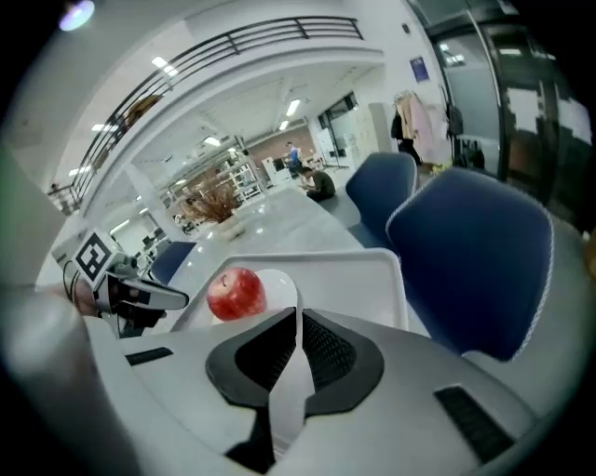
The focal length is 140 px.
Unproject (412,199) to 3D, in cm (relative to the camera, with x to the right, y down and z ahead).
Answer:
(31.4, -11.8, 32.3)

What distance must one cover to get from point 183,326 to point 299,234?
35.8 cm

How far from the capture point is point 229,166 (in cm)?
233.7

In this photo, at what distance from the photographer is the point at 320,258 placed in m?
0.255

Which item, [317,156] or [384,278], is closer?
[384,278]

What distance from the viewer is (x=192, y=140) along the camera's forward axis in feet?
8.847

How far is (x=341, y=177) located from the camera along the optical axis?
4105 mm

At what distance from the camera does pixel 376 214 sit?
55.5 cm

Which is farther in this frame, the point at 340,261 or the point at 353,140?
the point at 353,140

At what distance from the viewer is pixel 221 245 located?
545 millimetres

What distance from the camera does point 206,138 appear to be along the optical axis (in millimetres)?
2798

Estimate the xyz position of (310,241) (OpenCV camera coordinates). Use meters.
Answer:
(0.028, 0.000, 0.348)

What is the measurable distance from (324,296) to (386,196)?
479 millimetres

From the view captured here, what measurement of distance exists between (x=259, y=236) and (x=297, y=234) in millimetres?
158

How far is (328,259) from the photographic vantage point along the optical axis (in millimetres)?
249

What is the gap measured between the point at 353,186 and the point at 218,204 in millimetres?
637

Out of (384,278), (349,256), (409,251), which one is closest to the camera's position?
(384,278)

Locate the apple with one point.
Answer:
(237, 294)
